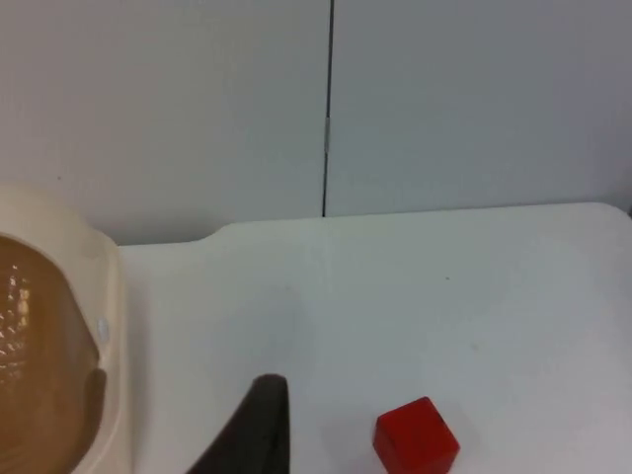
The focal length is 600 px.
Q: Could you estimate how far the white table @ <395, 286> is from the camera? Round it. If something is missing from the image, reply 'NOT_FOUND'.
A: 0.67 m
Q: I want to know how far the spot at pixel <364, 67> is from the camera. Round it.
A: 0.60 m
Q: Where along the depth axis is the spot at pixel <280, 44>, counting from the camera? Round it.
A: 0.57 m
Q: Is a red block visible? Reply YES or NO.
A: YES
